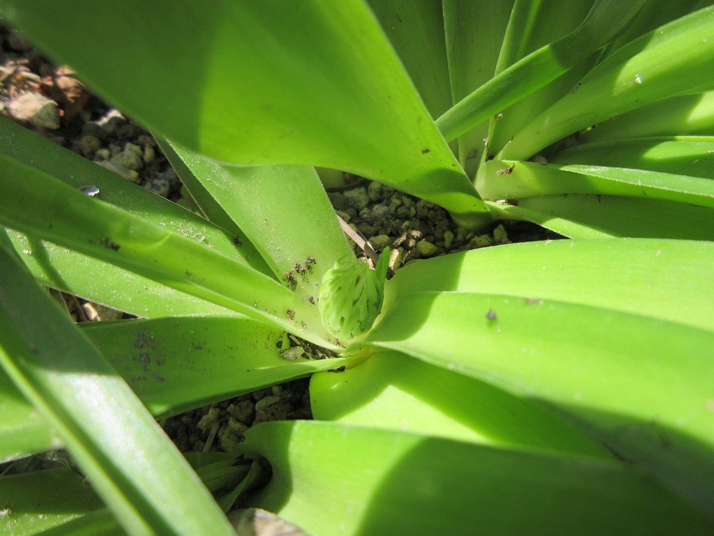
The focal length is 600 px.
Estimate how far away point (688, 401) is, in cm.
12.2
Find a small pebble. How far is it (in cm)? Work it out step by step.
Location: (35, 110)
Edges: (8, 102), (58, 118)
Apparent span = √((58 − 8)² + (118 − 102)²) = 52 px
True span ≈ 2.2 cm
Distance from the camera = focal length × true span ÷ apparent span = 600 × 2.2 ÷ 52 = 25.4 cm
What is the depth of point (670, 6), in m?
0.216
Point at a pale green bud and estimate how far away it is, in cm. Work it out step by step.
Location: (352, 296)
Edges: (334, 335), (385, 248)
Apparent span = √((385 − 334)² + (335 − 248)²) = 101 px
True span ≈ 3.0 cm
Distance from the camera = focal length × true span ÷ apparent span = 600 × 3.0 ÷ 101 = 17.8 cm
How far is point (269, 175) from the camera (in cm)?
19.7
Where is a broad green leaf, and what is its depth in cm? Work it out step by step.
Location: (438, 407)
Edges: (310, 382), (610, 454)
Apparent span = √((610 − 310)² + (454 − 382)²) = 309 px
True span ≈ 8.3 cm
Distance from the camera = focal length × true span ÷ apparent span = 600 × 8.3 ÷ 309 = 16.1 cm
